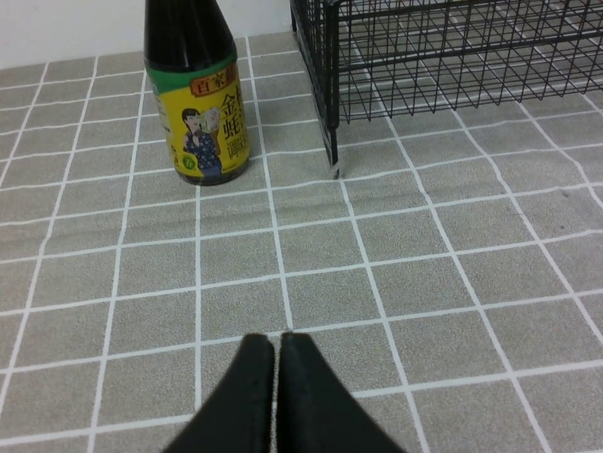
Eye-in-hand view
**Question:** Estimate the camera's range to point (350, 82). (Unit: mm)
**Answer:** 477 millimetres.

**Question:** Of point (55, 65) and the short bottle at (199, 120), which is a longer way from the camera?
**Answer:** Point (55, 65).

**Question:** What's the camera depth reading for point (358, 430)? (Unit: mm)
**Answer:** 79 millimetres.

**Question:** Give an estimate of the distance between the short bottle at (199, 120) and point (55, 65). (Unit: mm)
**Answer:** 288 millimetres.

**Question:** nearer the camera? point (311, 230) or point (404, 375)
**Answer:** Point (404, 375).

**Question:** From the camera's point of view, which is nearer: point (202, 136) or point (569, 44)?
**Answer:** Point (202, 136).

